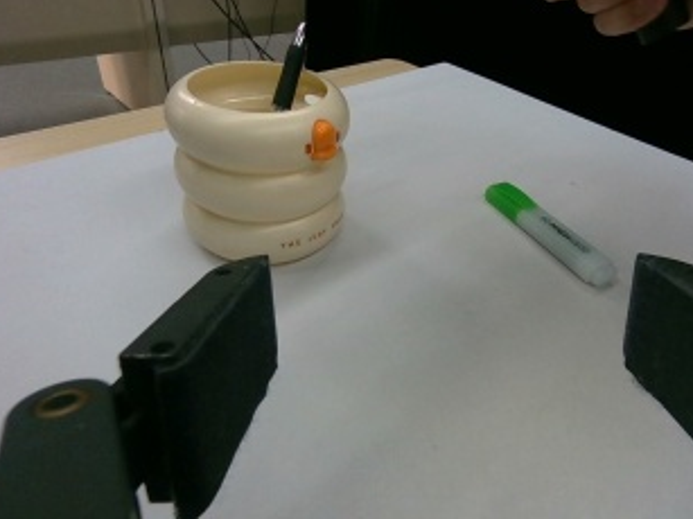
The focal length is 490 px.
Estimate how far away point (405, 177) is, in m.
0.418
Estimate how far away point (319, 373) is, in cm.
24.9
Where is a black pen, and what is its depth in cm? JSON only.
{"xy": [285, 93], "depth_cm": 28.8}
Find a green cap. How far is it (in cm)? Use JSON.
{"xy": [506, 197], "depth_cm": 38.6}
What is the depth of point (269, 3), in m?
1.693
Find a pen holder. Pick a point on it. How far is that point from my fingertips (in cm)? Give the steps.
Where the fingertips would meet: pixel (454, 281), depth ≈ 11.4 cm
Pen holder: pixel (258, 156), depth ≈ 25.6 cm
Forward = object depth - fingertip depth = 25.6 - 11.4 = 14.2 cm
Right of the fingertips ≈ -9.0 cm
Down from the fingertips ≈ -5.6 cm
Distance = √(forward² + right² + down²) = √(14.2² + (-9.0)² + (-5.6)²) = 17.7 cm
